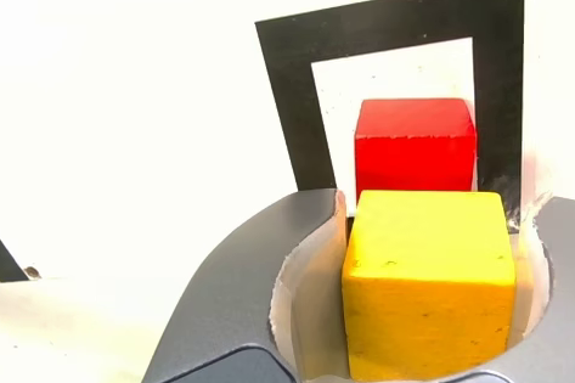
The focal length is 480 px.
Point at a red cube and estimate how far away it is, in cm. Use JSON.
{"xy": [412, 147], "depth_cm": 15.8}
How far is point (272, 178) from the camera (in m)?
0.215
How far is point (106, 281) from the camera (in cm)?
26.3
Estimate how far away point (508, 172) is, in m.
0.201
